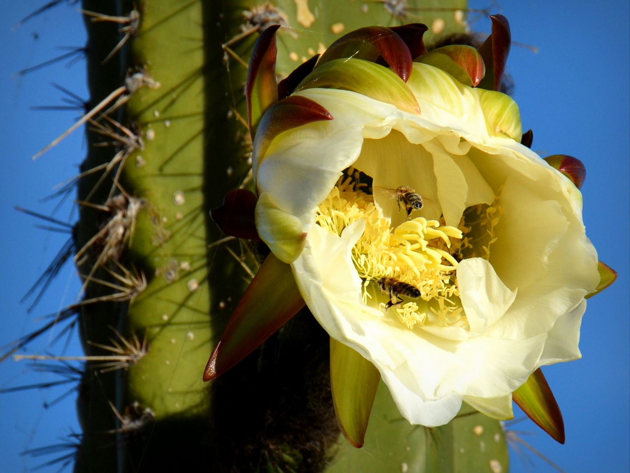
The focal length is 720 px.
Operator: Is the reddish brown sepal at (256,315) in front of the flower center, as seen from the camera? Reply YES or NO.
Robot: YES
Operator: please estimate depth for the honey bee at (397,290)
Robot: Roughly 220mm
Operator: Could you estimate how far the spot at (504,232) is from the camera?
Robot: Roughly 231mm
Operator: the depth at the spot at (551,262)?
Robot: Roughly 214mm
